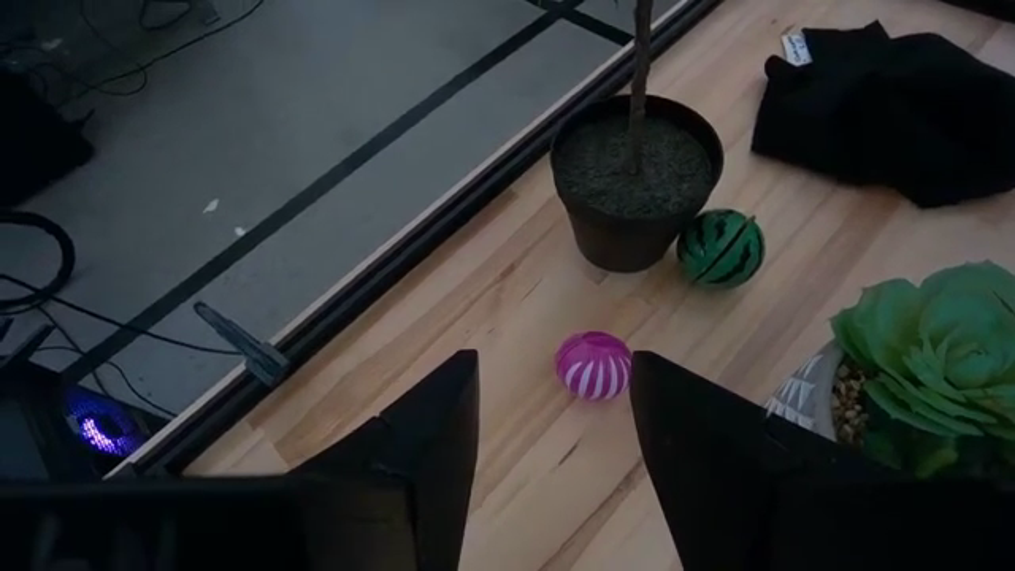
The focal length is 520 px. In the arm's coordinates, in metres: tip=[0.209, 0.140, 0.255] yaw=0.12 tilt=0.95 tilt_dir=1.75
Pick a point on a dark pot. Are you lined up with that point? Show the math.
Dark pot: at (622, 243)
Where the gripper would land if it went straight down: (562, 552)
Offset right in the image ≈ 0.054 m
Offset up in the image ≈ 0.193 m
Image right, in the arm's axes = (cos(yaw), sin(yaw)) = (cos(0.12), sin(0.12)) = (0.993, 0.120)
Image up, in the arm's axes = (-sin(yaw), cos(yaw)) = (-0.120, 0.993)
Move = offset right * image right + offset up * image up = 0.054 * (0.993, 0.120) + 0.193 * (-0.120, 0.993) = (0.030, 0.198) m
Target = tip + move = (0.209, 0.140) + (0.030, 0.198) = (0.239, 0.338) m
Length of the move = sqrt(0.030^2 + 0.198^2) = 0.200 m
Lined up (within 0.02 m)? 0.200 >= 0.02, so no
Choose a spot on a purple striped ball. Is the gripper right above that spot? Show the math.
Purple striped ball: at (593, 354)
Where the gripper would land if it went straight down: (562, 552)
Offset right in the image ≈ 0.028 m
Offset up in the image ≈ 0.113 m
Image right, in the arm's axes = (cos(yaw), sin(yaw)) = (cos(0.12), sin(0.12)) = (0.993, 0.120)
Image up, in the arm's axes = (-sin(yaw), cos(yaw)) = (-0.120, 0.993)
Move = offset right * image right + offset up * image up = 0.028 * (0.993, 0.120) + 0.113 * (-0.120, 0.993) = (0.014, 0.116) m
Target = tip + move = (0.209, 0.140) + (0.014, 0.116) = (0.223, 0.256) m
Length of the move = sqrt(0.014^2 + 0.116^2) = 0.117 m
Lined up (within 0.02 m)? 0.117 >= 0.02, so no
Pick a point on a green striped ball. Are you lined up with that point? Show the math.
Green striped ball: at (720, 245)
Where the gripper would land if it went straight down: (562, 552)
Offset right in the image ≈ 0.125 m
Offset up in the image ≈ 0.189 m
Image right, in the arm's axes = (cos(yaw), sin(yaw)) = (cos(0.12), sin(0.12)) = (0.993, 0.120)
Image up, in the arm's axes = (-sin(yaw), cos(yaw)) = (-0.120, 0.993)
Move = offset right * image right + offset up * image up = 0.125 * (0.993, 0.120) + 0.189 * (-0.120, 0.993) = (0.101, 0.203) m
Target = tip + move = (0.209, 0.140) + (0.101, 0.203) = (0.310, 0.343) m
Length of the move = sqrt(0.101^2 + 0.203^2) = 0.227 m
Lined up (within 0.02 m)? 0.227 >= 0.02, so no
